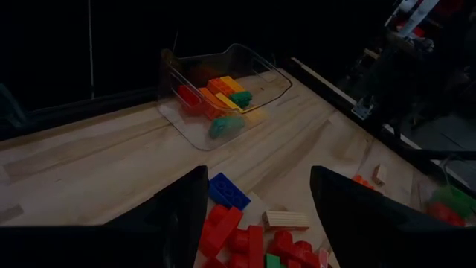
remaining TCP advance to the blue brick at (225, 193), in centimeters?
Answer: Approx. 20.8 centimeters.
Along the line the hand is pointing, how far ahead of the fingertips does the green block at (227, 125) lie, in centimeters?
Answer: 32.2 centimeters along the approach axis.
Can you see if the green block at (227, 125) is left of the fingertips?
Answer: Yep.
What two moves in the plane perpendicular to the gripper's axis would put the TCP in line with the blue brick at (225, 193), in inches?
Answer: Move 1.2 inches left and 5.7 inches down.
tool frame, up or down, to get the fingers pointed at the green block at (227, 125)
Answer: Move down.
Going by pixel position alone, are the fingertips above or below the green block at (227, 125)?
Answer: In the image, the fingertips are below the green block at (227, 125).
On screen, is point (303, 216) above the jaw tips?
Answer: Nope.
